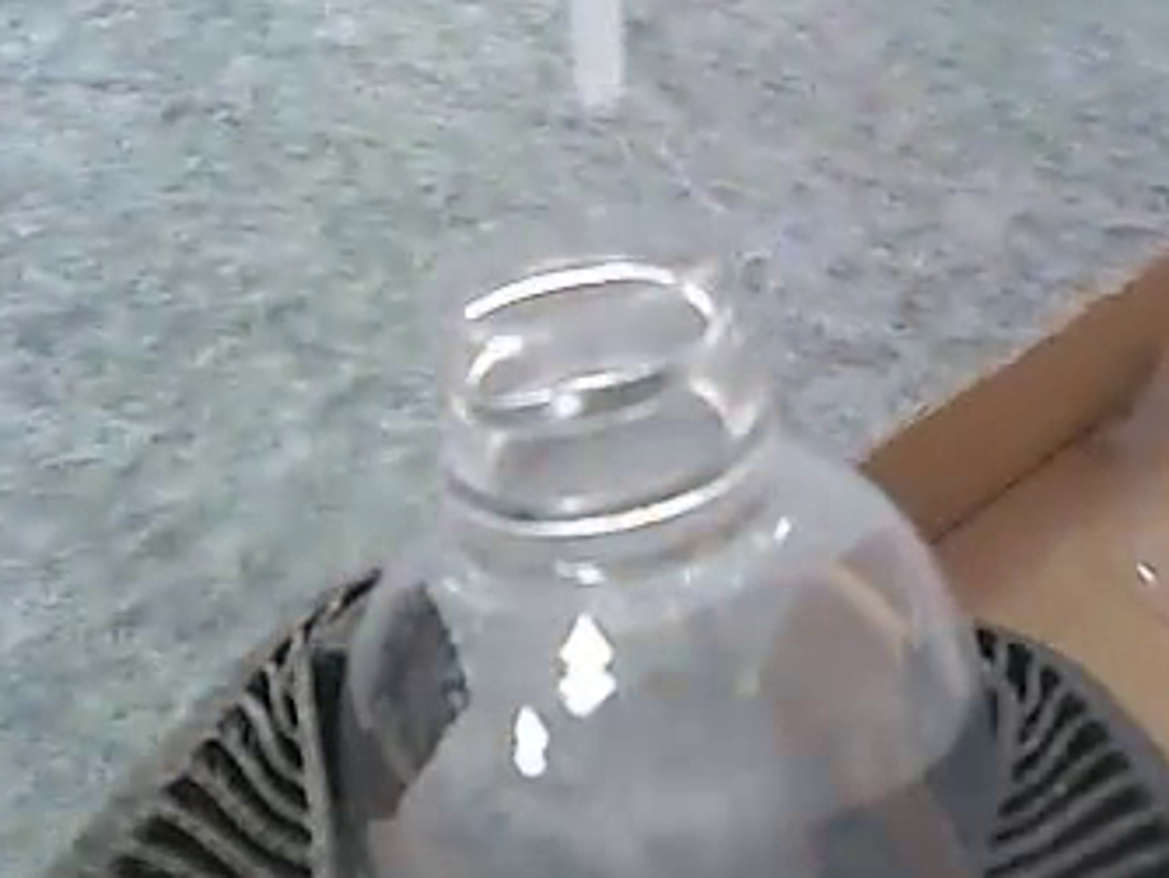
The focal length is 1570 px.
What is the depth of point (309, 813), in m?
0.101
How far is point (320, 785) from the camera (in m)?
0.103
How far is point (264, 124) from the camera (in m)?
0.396
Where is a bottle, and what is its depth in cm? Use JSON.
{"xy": [673, 753], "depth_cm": 10.8}
